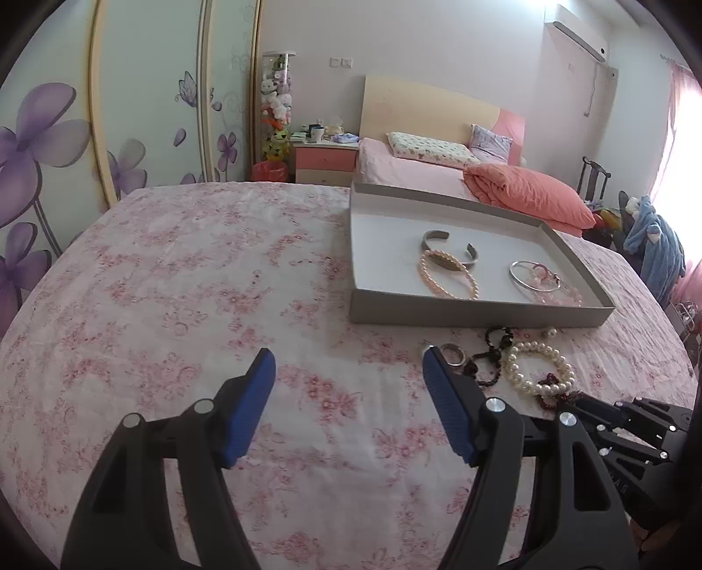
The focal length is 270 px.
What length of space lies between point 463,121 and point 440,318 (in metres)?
2.31

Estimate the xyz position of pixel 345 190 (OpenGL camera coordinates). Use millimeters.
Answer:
(-7, 147, -399)

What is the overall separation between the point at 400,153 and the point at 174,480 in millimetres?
1887

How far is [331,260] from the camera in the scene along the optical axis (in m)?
0.26

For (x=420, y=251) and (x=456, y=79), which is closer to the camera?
(x=420, y=251)

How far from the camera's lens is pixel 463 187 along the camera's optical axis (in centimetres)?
141.6

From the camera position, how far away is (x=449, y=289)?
248 mm

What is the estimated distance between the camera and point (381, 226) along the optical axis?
0.32 meters

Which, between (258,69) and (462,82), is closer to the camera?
(258,69)

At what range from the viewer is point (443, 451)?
0.447 feet

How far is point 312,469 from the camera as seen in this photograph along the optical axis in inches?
4.85

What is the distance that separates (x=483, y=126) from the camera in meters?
1.82

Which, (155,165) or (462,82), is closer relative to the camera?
(155,165)

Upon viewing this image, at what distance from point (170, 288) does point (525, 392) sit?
0.32 metres

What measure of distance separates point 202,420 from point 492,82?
2.69 m

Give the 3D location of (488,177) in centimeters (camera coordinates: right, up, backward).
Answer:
(72.9, 57.2, -121.0)

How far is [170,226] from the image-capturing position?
0.29 metres

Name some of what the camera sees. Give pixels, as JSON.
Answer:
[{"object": "black bead strand", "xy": [489, 358]}, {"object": "ring", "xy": [455, 351]}]
